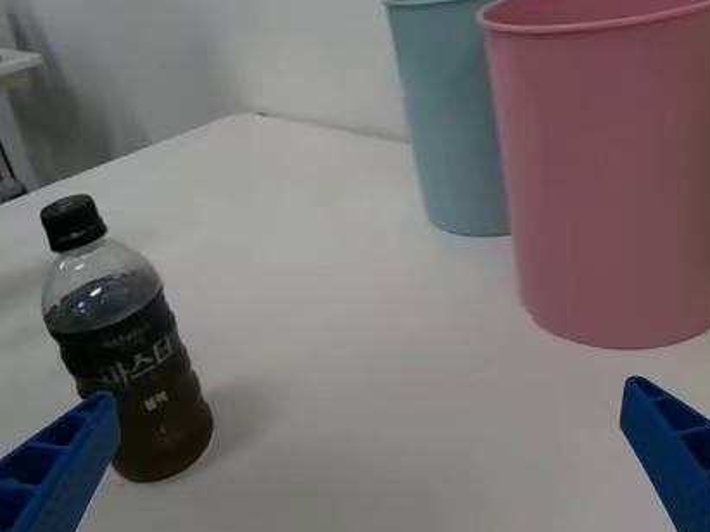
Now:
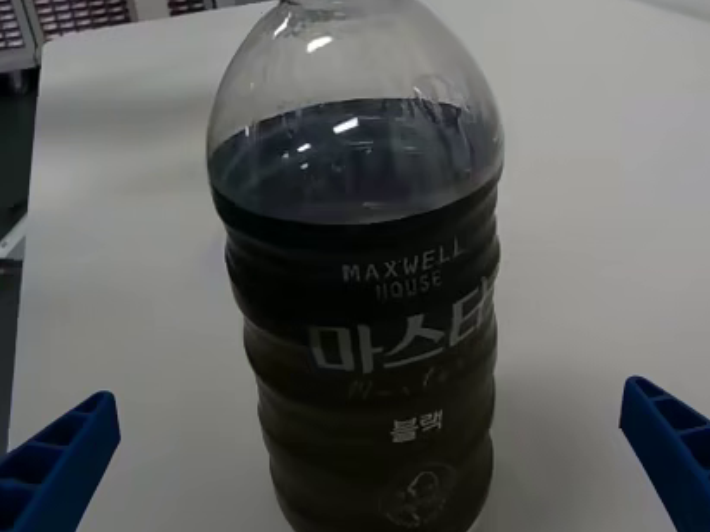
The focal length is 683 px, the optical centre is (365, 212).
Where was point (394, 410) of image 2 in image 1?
[143, 396]
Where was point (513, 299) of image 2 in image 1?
[233, 348]
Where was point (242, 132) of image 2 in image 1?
[55, 304]
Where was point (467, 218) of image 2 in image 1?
[148, 314]
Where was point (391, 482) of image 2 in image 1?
[153, 429]
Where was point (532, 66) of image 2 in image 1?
[256, 197]
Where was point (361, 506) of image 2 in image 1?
[144, 445]
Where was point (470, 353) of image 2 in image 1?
[170, 365]
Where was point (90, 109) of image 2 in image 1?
out of view
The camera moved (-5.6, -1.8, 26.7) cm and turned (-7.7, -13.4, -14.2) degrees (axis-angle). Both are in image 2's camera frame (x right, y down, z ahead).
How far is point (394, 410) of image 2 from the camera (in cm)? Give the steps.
Same point in image 1: (143, 396)
Lens distortion: small
Without the rotation = (143, 396) rotated by (7.7, 13.4, 14.2) degrees = (287, 258)
Disparity in y = 258 - 410 = -152 px
Pixels from centre = 258 - 212 = 46 px
Depth = (focal length * move down - pixels from centre * move ahead) / disparity = (683 * (-1.8) - 46 * 26.7) / (-152) = (-1229.4 - 1228.2) / (-152) = -2457.6 / (-152) = 16.2 cm
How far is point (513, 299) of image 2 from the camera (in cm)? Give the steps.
Same point in image 1: (233, 348)
Lens distortion: small
Without the rotation = (233, 348) rotated by (7.7, 13.4, 14.2) degrees = (377, 237)
Disparity in x = 377 - 513 = -136 px
Pixels from centre = 377 - 365 = 12 px
Depth = (focal length * move right - pixels from centre * move ahead) / disparity = (683 * (-5.6) - 12 * 26.7) / (-136) = (-3824.8 - 320.4) / (-136) = -4145.2 / (-136) = 30.5 cm
